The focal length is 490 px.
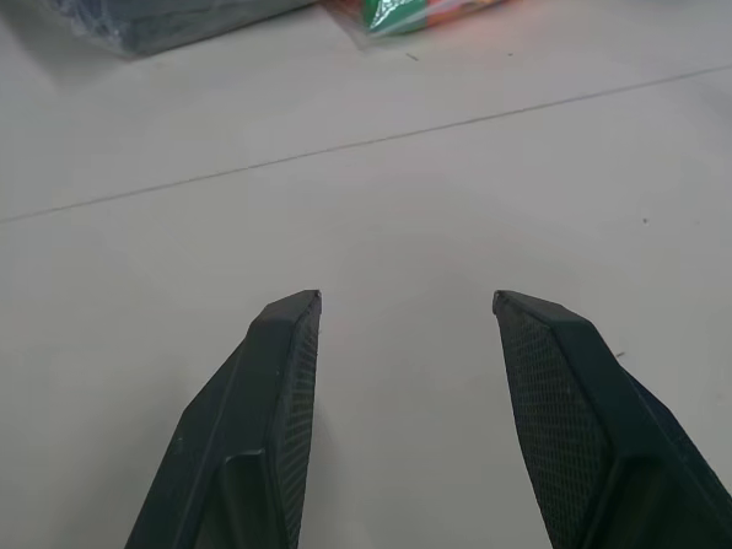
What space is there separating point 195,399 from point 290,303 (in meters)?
0.027

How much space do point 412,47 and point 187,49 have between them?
0.160 m

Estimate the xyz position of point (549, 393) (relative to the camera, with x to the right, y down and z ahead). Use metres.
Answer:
(0.028, 0.018, 0.075)

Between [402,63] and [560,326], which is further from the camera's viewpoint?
[402,63]

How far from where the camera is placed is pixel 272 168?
243 mm

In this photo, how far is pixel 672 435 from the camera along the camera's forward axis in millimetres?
61

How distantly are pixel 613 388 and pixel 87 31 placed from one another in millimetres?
339

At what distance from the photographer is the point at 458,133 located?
0.282 metres

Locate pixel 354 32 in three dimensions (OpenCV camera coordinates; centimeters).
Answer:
(-0.9, -18.4, 36.5)

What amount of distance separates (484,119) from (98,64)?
248mm

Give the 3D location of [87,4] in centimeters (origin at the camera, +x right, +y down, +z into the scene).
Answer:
(-16.4, -16.0, 28.0)

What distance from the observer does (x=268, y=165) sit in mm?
245

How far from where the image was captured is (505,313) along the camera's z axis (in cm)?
9.7

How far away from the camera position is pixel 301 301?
0.092 meters

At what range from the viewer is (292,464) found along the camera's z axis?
70 mm

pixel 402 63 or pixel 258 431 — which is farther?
pixel 402 63

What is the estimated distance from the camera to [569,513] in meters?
0.068

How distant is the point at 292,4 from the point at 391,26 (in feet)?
0.246

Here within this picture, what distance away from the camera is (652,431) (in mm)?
61

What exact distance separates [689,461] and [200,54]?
351mm
